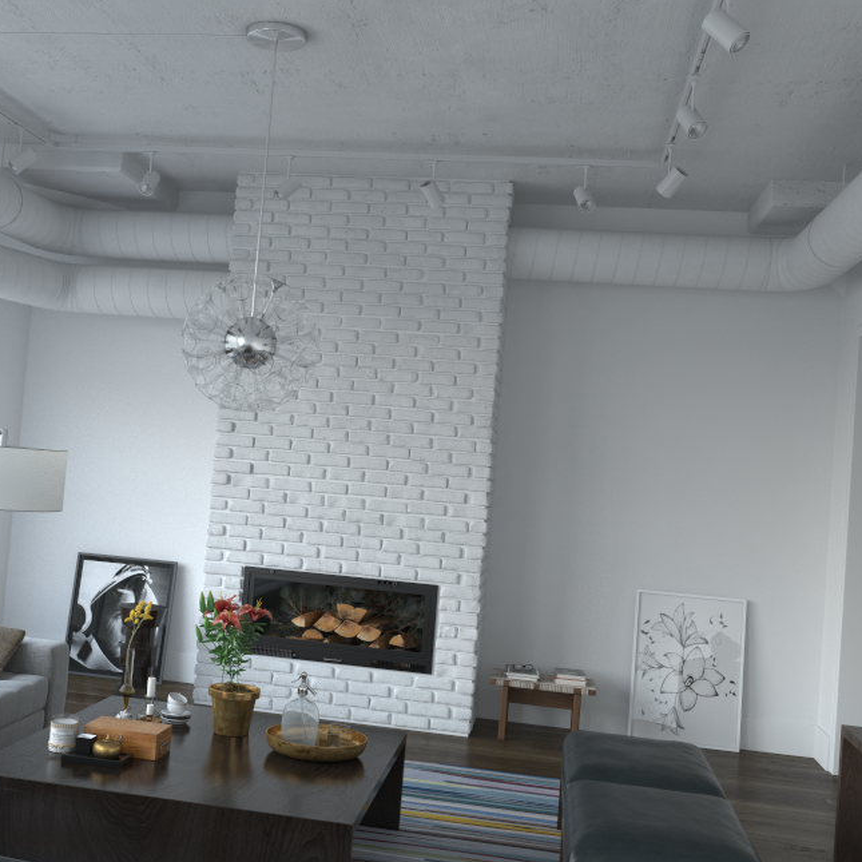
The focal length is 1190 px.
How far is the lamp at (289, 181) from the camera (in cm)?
645.2
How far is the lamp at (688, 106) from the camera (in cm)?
472.5
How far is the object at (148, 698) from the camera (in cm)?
482.0
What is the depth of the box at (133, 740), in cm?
427.7
